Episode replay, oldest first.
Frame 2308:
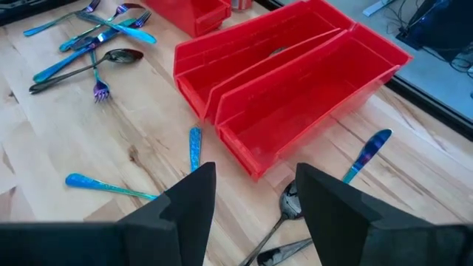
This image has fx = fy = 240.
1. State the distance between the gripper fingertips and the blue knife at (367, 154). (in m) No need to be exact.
0.34 m
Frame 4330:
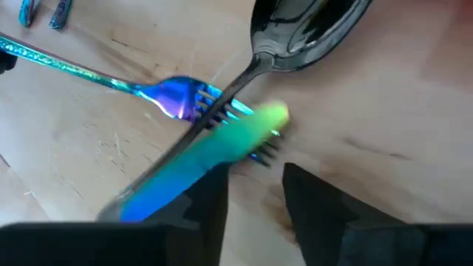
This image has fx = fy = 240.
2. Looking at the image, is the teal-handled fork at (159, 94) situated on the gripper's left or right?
Left
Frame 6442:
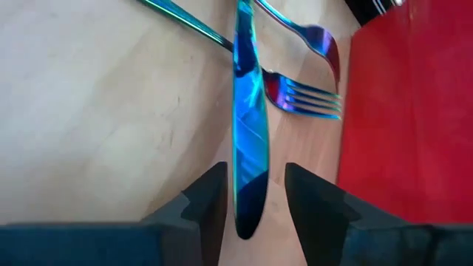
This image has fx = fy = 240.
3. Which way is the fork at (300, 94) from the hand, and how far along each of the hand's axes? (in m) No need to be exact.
Right 0.03 m, up 0.03 m, forward 0.04 m
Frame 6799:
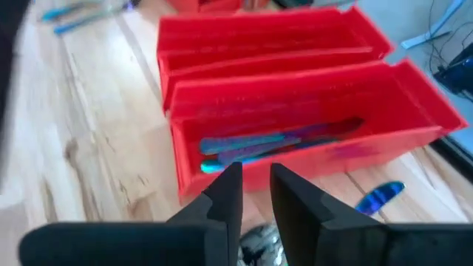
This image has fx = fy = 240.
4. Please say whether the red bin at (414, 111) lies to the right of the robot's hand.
Yes
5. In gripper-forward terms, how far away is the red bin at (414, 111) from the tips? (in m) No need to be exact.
0.18 m
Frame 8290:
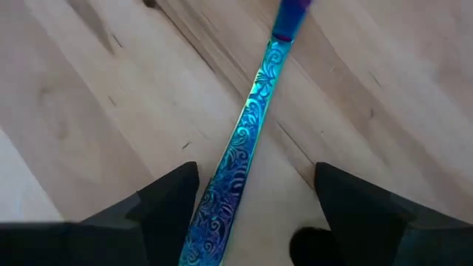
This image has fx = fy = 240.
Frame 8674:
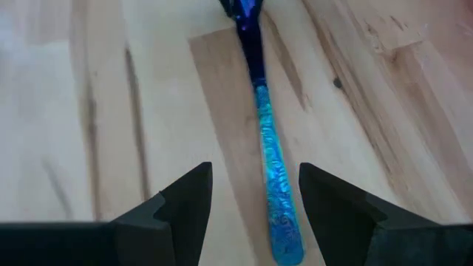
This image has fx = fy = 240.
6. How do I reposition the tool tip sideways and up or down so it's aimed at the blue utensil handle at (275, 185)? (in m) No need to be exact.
Right 0.01 m, down 0.03 m
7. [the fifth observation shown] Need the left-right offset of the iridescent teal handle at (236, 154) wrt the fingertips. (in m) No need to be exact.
Left 0.01 m
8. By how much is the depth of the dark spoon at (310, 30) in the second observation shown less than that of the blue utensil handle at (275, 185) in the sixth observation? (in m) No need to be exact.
0.04 m
